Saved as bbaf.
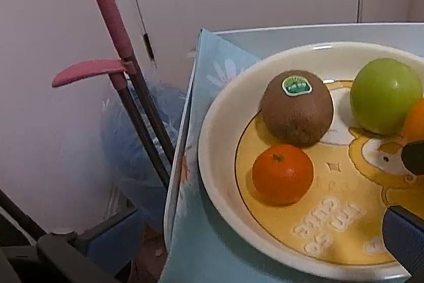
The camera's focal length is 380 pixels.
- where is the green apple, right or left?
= right
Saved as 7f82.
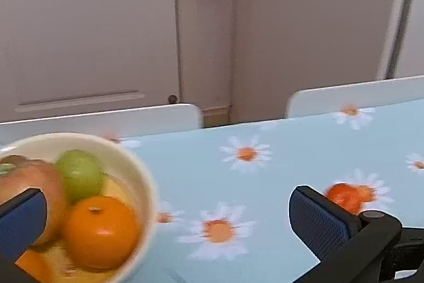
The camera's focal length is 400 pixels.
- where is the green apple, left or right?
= left
